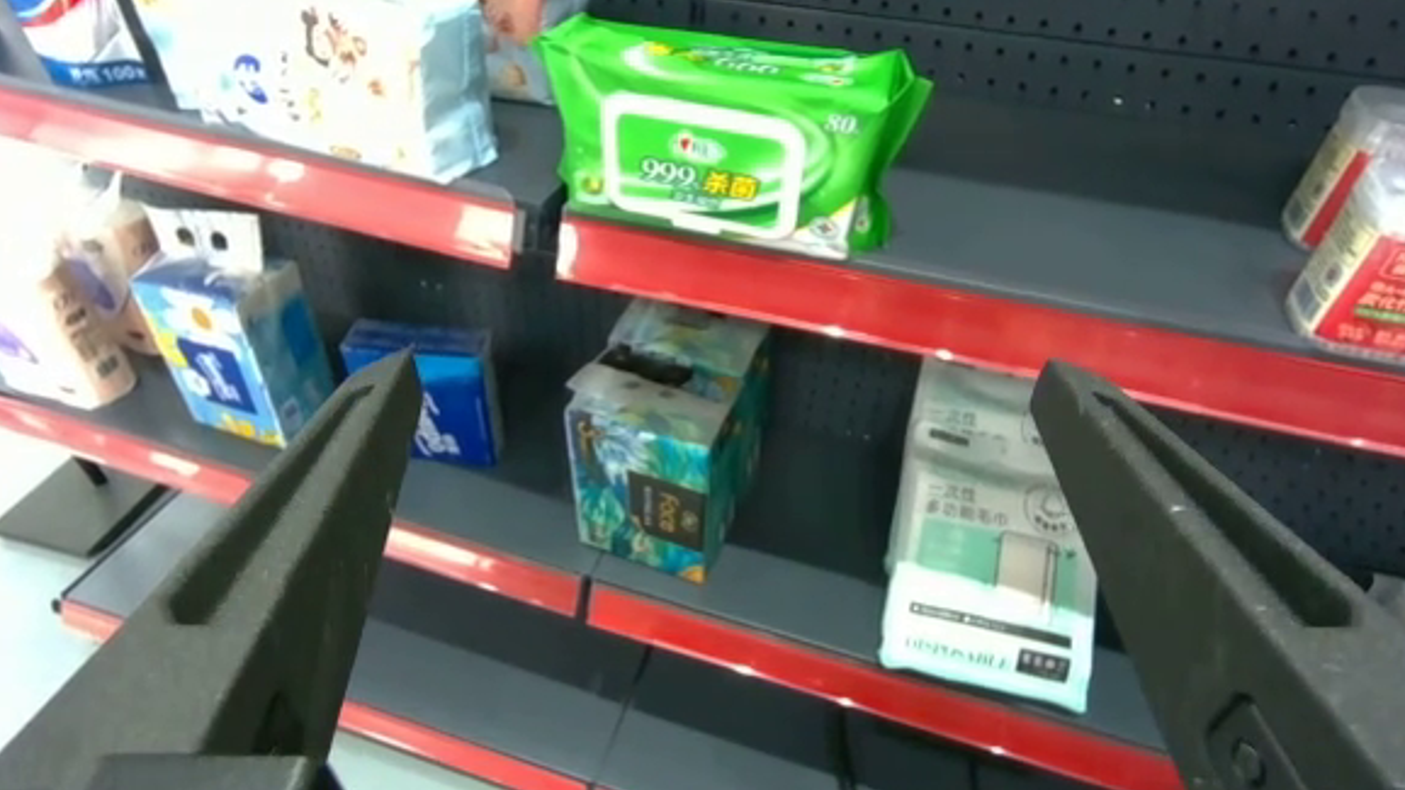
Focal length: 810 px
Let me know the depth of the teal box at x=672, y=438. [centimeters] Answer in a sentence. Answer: The teal box at x=672, y=438 is at a depth of 64.2 centimeters.
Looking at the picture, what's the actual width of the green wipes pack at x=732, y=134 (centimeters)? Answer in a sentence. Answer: The width across the green wipes pack at x=732, y=134 works out to 10.8 centimeters.
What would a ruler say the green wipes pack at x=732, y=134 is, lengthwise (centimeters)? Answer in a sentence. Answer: Along its longest axis, the green wipes pack at x=732, y=134 measures 18.8 centimeters.
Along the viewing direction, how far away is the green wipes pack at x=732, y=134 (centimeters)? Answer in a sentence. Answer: The green wipes pack at x=732, y=134 sits 42.1 centimeters from the camera.
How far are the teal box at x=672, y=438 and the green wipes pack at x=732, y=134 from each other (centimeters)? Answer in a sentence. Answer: The teal box at x=672, y=438 and the green wipes pack at x=732, y=134 sit about 27.7 centimeters from each other.
